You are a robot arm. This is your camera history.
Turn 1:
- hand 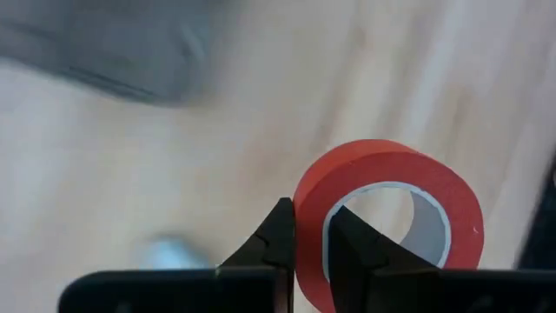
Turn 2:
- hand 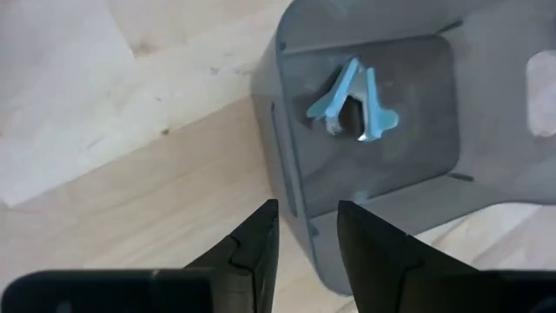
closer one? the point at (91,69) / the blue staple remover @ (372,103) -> The point at (91,69) sits closer.
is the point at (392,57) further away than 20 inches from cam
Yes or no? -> No.
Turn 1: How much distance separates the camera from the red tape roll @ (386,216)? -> 9.6 inches from the camera.
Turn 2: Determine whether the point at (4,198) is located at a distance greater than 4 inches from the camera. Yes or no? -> Yes.
